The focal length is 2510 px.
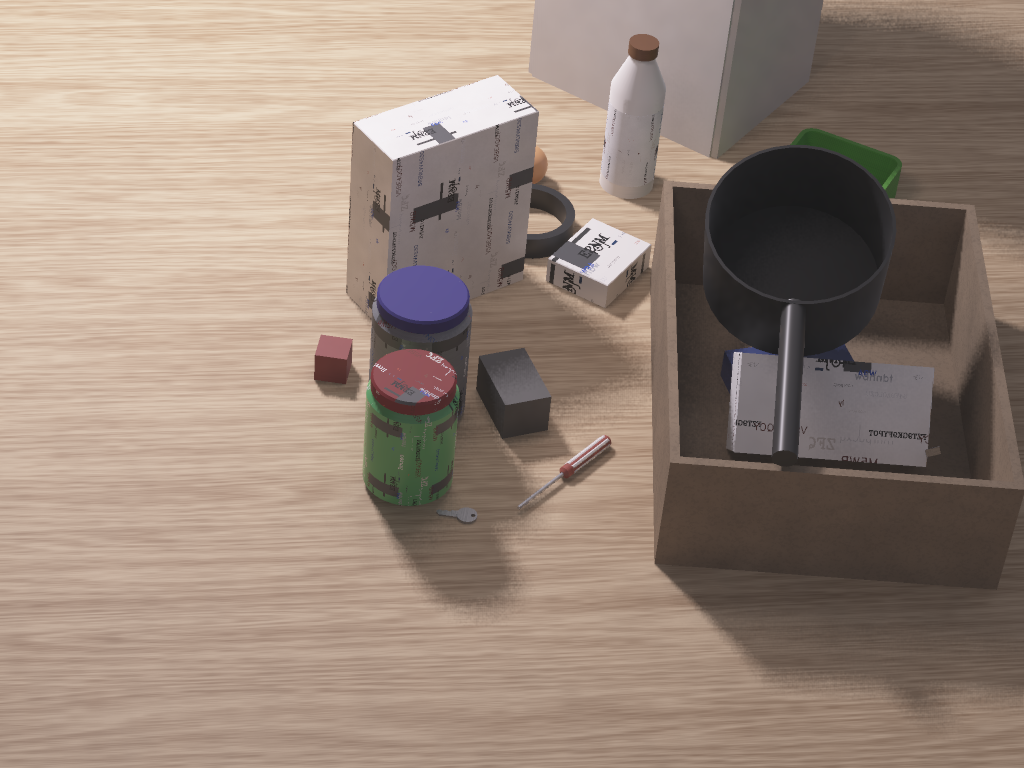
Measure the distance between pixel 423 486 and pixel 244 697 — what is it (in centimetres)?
27.0

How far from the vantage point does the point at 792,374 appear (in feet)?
7.02

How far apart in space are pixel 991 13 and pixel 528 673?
3.929 ft

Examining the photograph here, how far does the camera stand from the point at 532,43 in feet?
8.91

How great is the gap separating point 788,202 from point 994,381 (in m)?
0.27

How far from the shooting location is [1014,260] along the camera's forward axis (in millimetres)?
2548

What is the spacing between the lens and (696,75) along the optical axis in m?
2.60

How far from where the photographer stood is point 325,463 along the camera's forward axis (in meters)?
2.24

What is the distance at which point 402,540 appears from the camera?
2.18m

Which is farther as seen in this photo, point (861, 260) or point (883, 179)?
point (883, 179)

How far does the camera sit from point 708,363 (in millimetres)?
2384

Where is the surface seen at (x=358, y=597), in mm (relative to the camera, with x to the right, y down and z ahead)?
(-130, 181, 2122)

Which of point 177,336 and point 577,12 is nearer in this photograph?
point 177,336

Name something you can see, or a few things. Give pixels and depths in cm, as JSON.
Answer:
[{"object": "key", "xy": [460, 515], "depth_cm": 220.2}, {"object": "box", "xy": [442, 189], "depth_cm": 231.8}]

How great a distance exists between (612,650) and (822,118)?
840 mm

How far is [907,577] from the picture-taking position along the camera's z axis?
2.18 metres

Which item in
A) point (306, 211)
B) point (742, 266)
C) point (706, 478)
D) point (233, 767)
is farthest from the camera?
point (306, 211)

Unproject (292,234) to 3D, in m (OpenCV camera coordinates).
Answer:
(-0.218, -0.149, 2.492)
